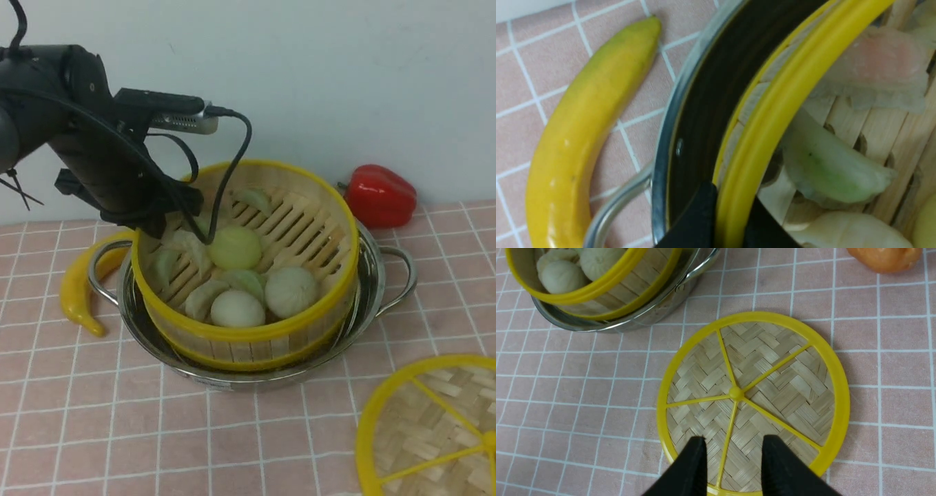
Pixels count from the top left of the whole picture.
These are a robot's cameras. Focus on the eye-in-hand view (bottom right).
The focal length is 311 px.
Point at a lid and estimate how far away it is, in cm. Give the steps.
Position in the image: (770, 385)
Opposite edges: (657, 403), (850, 403)
Apparent size = 850 - 657 = 193 px
Physical size ≈ 22.4 cm
Distance = focal length · physical size / apparent size = 311 · 22.4 / 193 = 36.1 cm
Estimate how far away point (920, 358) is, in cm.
32.0
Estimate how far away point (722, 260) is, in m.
0.437
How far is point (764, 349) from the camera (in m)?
0.358
